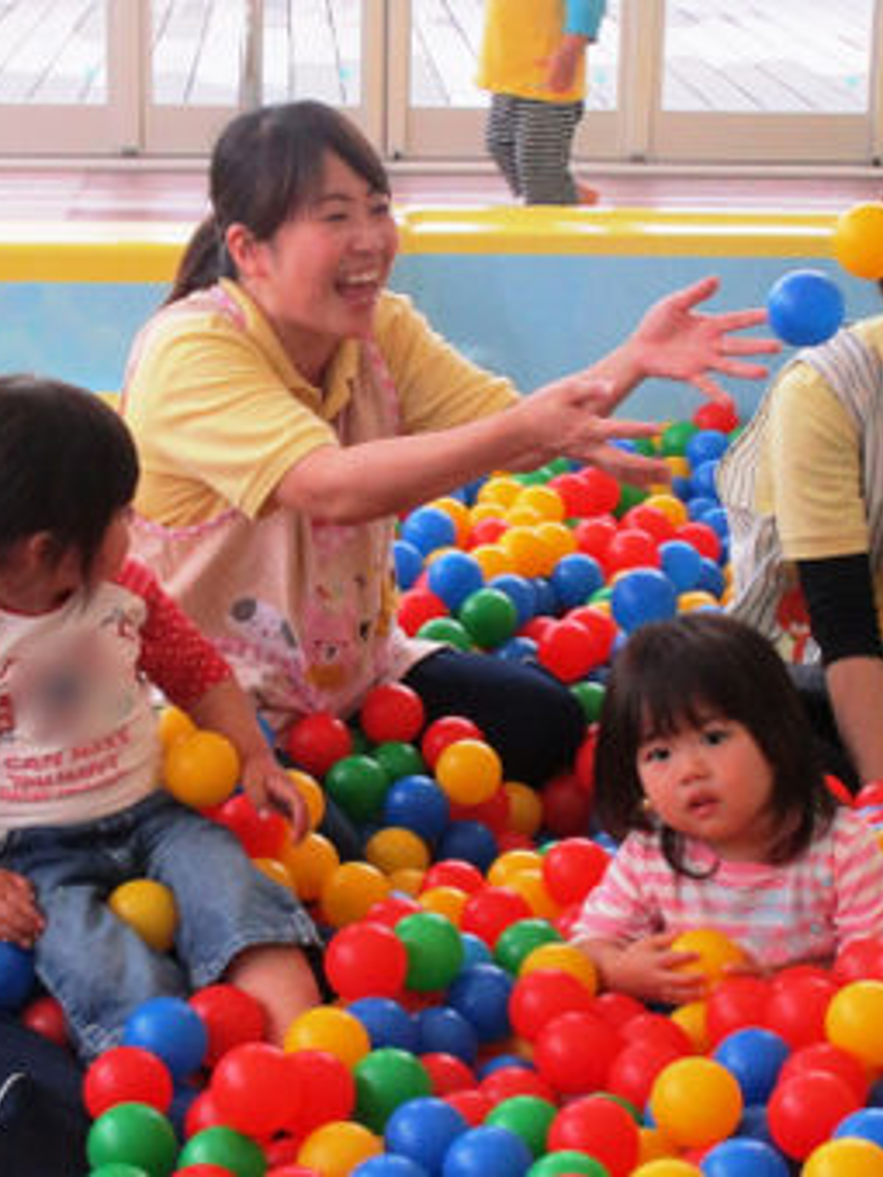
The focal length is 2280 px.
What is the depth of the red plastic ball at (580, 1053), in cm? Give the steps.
Edge pixels: (531, 1053), (617, 1053)
Actual size ~ 6.2 cm
Size in pixels = 617 - 531 = 86 px
Distance = focal length * actual size / size in pixels = 2280 * 6.2 / 86 = 164.4 cm
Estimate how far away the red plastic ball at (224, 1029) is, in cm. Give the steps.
Edge pixels: (199, 991), (217, 1062)
Actual size ~ 5.4 cm
Size in pixels = sqrt((217 - 199)**2 + (1062 - 991)**2) = 73 px
Distance = focal length * actual size / size in pixels = 2280 * 5.4 / 73 = 168.7 cm
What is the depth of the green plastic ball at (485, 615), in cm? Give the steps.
Edge pixels: (474, 592), (505, 643)
Actual size ~ 6.9 cm
Size in pixels = sqrt((505 - 474)**2 + (643 - 592)**2) = 60 px
Distance = focal length * actual size / size in pixels = 2280 * 6.9 / 60 = 262.2 cm
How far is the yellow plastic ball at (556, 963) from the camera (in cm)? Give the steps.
Edge pixels: (521, 965), (599, 983)
Actual size ~ 6.2 cm
Size in pixels = sqrt((599 - 521)**2 + (983 - 965)**2) = 80 px
Distance = focal length * actual size / size in pixels = 2280 * 6.2 / 80 = 176.7 cm
